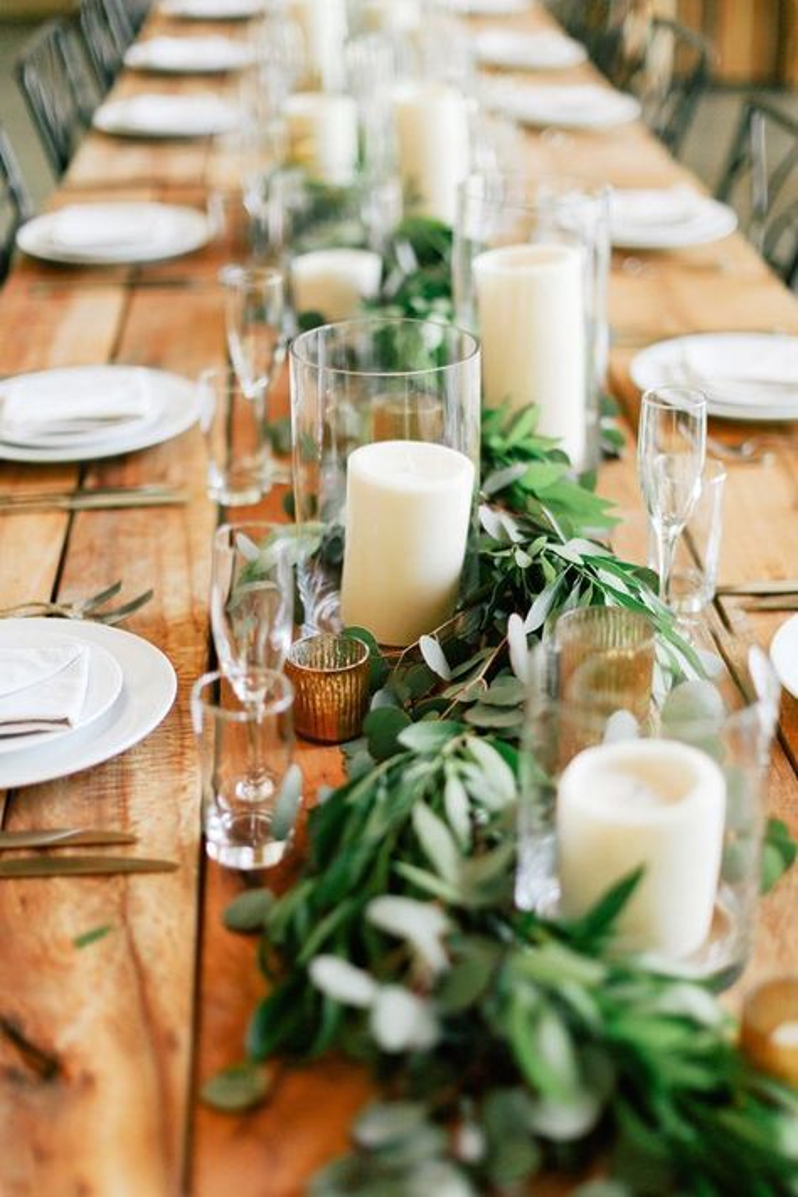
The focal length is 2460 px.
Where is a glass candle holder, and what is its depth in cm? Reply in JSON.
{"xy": [383, 470], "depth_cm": 193.6}
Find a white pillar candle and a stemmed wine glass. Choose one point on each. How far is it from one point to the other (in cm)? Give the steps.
White pillar candle: pixel (536, 335), depth: about 224.0 cm
Stemmed wine glass: pixel (251, 623), depth: about 183.8 cm
Offset across the image: about 34.9 cm
Depth offset = 224.0 - 183.8 = 40.2 cm
Total distance = sqrt(offset across the image^2 + depth offset^2) = sqrt(34.9^2 + 40.2^2) = 53.2 cm
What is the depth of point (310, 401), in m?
1.955
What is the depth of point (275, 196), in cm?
280.8
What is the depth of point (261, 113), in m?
3.154
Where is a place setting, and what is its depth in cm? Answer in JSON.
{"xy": [115, 233], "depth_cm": 306.4}
